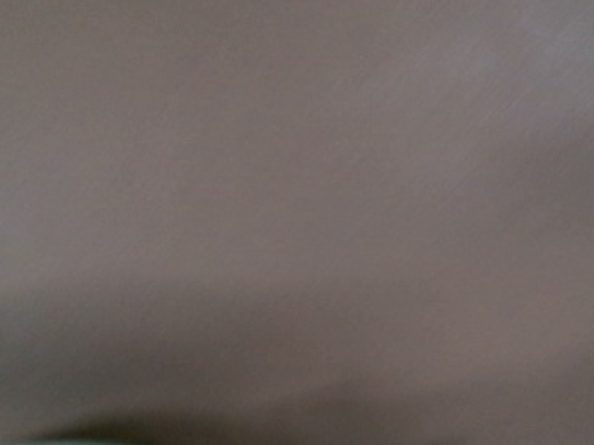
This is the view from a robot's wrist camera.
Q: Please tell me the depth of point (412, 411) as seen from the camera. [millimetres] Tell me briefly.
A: Depth: 197 mm.
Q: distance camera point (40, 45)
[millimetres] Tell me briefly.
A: Its depth is about 204 mm.
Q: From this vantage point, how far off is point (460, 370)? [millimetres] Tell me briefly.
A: 195 mm.
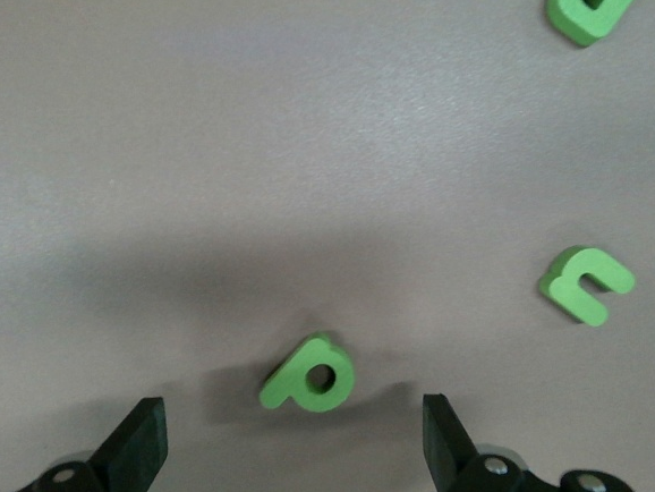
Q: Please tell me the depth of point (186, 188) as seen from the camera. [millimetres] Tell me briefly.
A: Depth: 153 mm.
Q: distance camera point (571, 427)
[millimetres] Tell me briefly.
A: Its depth is about 164 mm.
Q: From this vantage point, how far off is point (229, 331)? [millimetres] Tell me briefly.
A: 159 mm.
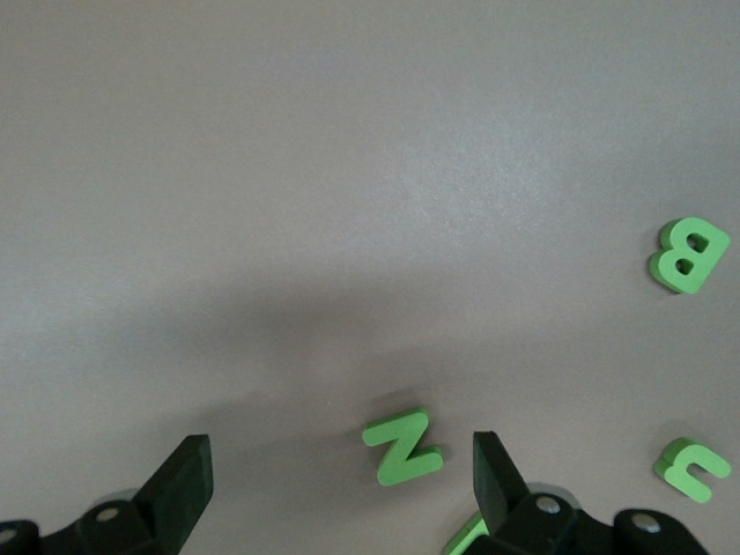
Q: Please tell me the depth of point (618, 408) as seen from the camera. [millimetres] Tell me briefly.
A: Depth: 208 mm.
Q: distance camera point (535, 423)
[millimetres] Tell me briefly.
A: Its depth is about 210 mm.
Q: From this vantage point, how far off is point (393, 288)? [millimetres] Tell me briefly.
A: 208 mm.
